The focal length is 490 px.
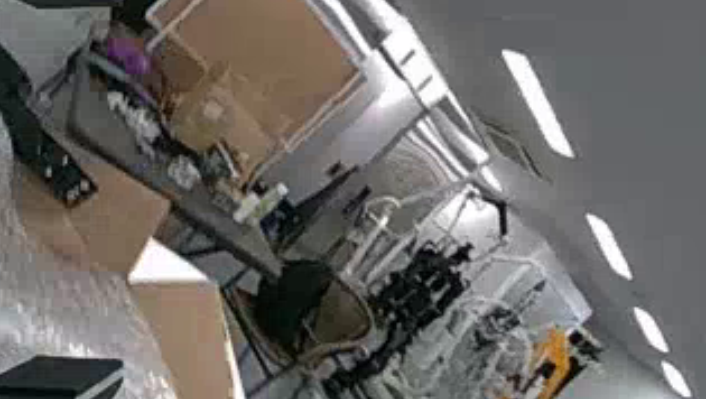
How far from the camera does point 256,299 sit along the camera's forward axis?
2.136m

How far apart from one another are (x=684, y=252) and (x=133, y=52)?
4.642 m

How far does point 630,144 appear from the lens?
3529mm

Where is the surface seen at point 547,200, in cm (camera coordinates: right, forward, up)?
(239.0, 593.6, -1.1)

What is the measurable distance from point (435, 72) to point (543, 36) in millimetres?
1500

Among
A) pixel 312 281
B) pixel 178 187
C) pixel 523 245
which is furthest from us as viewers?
pixel 523 245

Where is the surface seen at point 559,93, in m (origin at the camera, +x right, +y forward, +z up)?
(1.615, 3.753, 0.835)

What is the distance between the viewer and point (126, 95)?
156.3cm

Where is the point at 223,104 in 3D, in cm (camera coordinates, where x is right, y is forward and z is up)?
(-48.0, 179.4, 35.4)

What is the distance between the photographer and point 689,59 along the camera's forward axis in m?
2.444

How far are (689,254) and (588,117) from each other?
163.4 centimetres

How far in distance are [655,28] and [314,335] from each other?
2.313 metres

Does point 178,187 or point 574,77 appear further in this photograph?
point 574,77

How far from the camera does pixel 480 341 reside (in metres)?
3.929

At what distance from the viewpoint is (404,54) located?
4456 mm

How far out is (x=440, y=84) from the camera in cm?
480.6

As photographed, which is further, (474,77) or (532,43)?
(474,77)

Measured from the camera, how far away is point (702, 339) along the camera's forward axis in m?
5.606

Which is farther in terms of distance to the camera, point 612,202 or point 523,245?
point 523,245

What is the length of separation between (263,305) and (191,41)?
1978mm

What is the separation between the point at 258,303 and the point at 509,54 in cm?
293.4

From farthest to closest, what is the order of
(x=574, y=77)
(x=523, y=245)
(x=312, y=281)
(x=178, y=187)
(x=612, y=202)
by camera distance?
1. (x=523, y=245)
2. (x=612, y=202)
3. (x=574, y=77)
4. (x=312, y=281)
5. (x=178, y=187)

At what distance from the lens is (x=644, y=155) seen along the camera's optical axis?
353.0 cm
